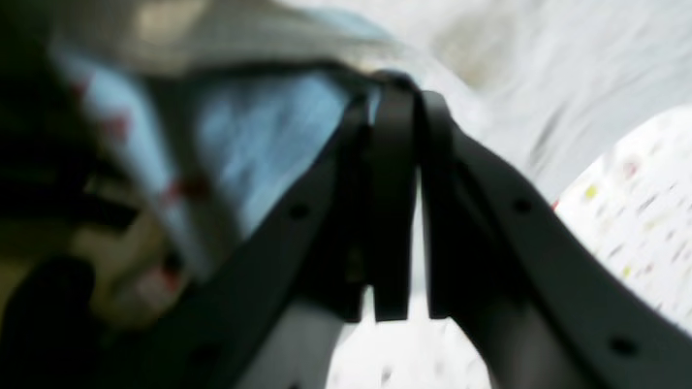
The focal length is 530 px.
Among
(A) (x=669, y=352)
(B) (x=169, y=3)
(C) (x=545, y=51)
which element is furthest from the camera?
(C) (x=545, y=51)

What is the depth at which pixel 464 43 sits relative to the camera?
0.184 metres

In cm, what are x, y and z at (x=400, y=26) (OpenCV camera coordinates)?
(1.8, -5.5, 16.8)

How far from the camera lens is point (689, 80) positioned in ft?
0.868

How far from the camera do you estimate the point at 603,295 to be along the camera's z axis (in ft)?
0.206

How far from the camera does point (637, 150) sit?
0.279 m

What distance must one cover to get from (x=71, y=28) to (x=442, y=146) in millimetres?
85

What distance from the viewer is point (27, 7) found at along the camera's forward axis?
115mm

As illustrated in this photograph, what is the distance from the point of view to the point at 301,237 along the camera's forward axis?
0.078 meters

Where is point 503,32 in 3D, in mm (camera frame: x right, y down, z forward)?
(59, -61, 190)

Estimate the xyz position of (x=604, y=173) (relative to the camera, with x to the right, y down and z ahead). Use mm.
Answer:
(140, -11, 275)

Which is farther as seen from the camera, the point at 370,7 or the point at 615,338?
the point at 370,7

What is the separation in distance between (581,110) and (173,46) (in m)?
0.187

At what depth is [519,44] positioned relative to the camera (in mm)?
197

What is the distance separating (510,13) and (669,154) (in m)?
0.177

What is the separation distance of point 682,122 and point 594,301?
0.926 feet

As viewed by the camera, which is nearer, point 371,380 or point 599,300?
point 599,300

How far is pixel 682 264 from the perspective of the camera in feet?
1.236

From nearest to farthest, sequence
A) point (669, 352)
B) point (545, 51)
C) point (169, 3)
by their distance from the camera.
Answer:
point (669, 352)
point (169, 3)
point (545, 51)

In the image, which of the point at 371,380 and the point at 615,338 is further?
the point at 371,380

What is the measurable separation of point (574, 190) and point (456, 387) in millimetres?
128

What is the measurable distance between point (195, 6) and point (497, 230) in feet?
0.292

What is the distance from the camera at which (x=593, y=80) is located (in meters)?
0.229
